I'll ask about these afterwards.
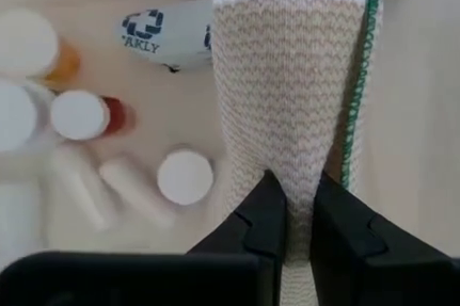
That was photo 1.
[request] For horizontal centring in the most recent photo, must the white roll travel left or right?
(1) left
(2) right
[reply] (2)
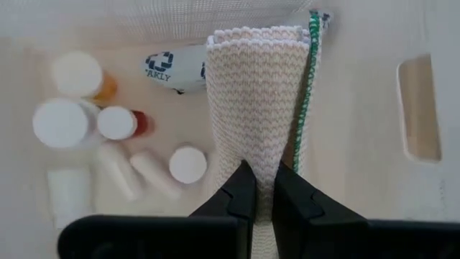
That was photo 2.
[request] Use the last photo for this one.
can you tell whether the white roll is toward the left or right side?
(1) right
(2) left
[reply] (2)
